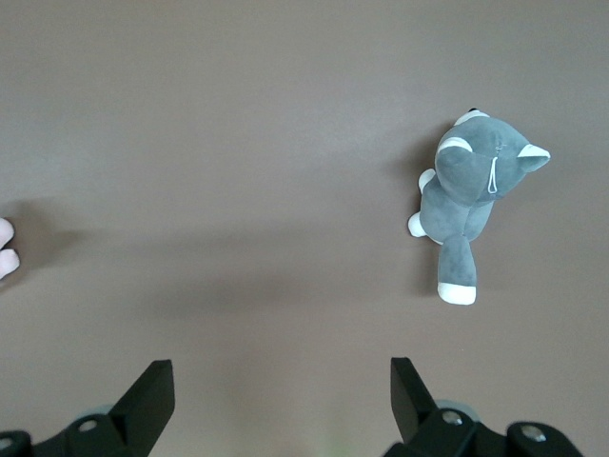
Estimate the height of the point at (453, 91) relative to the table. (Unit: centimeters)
0.0 cm

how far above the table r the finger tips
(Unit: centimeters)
46.2 cm

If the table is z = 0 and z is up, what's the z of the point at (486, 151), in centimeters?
15.0 cm

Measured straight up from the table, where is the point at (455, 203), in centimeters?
9.6 cm

